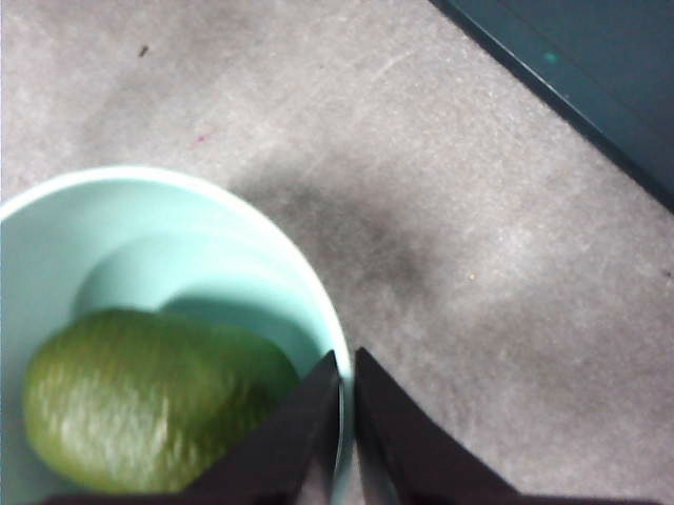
From where the picture was taken, the spot at 540,472 is about 15cm away.
Relative to the camera, the spot at 388,403 sits at a depth of 9cm.
Measured from the camera, the spot at 461,296 is 16cm away.
Out of the spot at 84,427 and the spot at 452,82, closest to the camera is the spot at 84,427.
The photo places the spot at 154,124 at a depth of 18cm.
Looking through the camera, the spot at 588,100 is about 15cm away.
The real-world distance between the spot at 84,427 and the spot at 461,296 is approximately 11cm.
